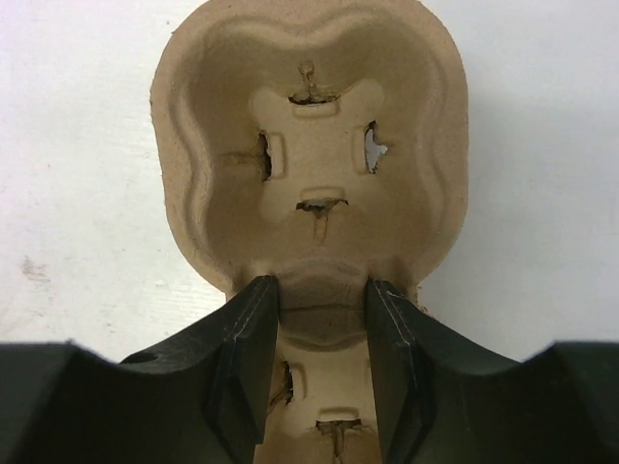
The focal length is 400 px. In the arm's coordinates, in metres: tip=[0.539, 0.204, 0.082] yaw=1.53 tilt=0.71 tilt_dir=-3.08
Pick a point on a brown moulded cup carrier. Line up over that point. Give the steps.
Brown moulded cup carrier: at (311, 129)
Spot straight below the gripper: (315, 268)
Error right in the image ≈ -0.006 m
Error up in the image ≈ 0.052 m
Image right, in the arm's axes = (cos(yaw), sin(yaw)) = (cos(1.53), sin(1.53)) = (0.041, 0.999)
Image up, in the arm's axes = (-sin(yaw), cos(yaw)) = (-0.999, 0.041)
Move = error right * image right + error up * image up = -0.006 * (0.041, 0.999) + 0.052 * (-0.999, 0.041) = (-0.052, -0.004) m
Goal = tip + move = (0.539, 0.204) + (-0.052, -0.004) = (0.487, 0.200) m
Distance to move = sqrt((-0.052)^2 + (-0.004)^2) = 0.052 m
Lined up before moving (within 0.02 m)? 0.052 >= 0.02, so no
